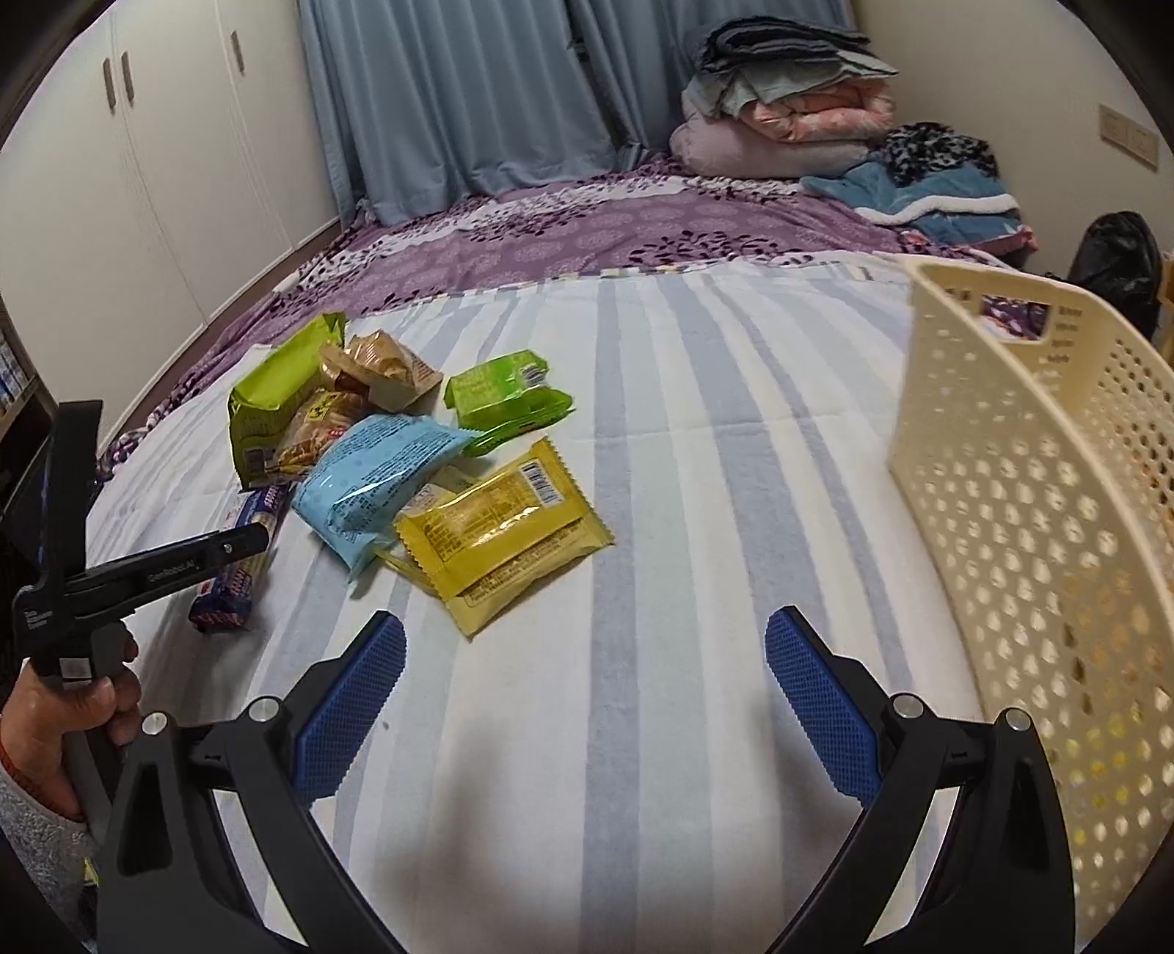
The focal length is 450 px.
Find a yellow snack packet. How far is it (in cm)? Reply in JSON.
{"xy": [503, 534], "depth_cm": 18.3}
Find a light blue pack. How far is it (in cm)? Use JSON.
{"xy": [352, 498], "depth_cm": 19.9}
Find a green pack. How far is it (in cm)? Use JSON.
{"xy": [263, 405], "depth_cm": 24.4}
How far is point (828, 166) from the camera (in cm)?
87.4
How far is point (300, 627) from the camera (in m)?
0.190
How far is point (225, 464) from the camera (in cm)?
32.7
